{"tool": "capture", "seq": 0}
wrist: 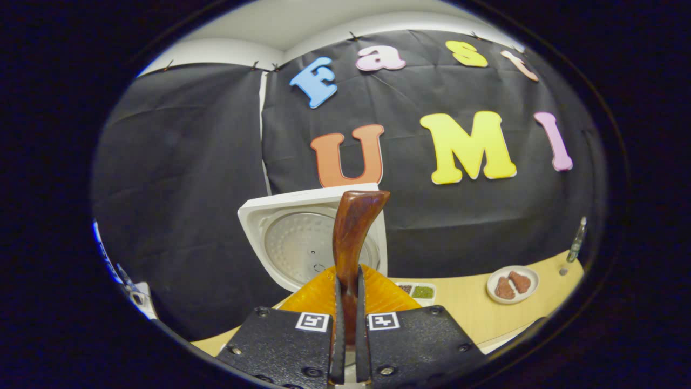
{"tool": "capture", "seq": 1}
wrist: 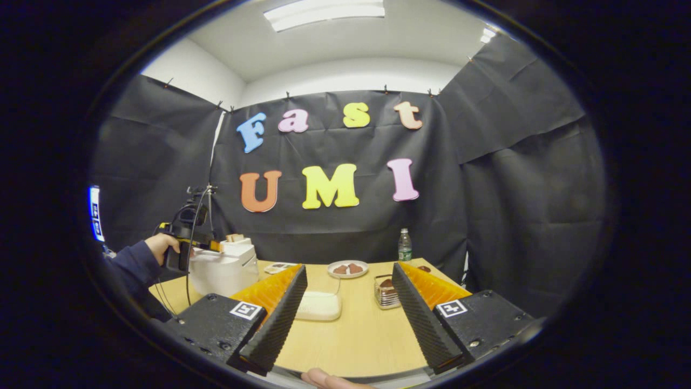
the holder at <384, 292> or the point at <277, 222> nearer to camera The holder at <384, 292>
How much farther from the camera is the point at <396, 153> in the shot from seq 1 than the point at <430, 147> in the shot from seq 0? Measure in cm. 54.8 cm
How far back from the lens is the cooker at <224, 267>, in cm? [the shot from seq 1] 36.9 cm
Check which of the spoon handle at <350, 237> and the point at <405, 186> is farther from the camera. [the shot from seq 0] The point at <405, 186>
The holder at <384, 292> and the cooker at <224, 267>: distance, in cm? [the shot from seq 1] 47.6 cm
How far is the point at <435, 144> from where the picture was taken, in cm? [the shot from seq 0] 55.2 cm
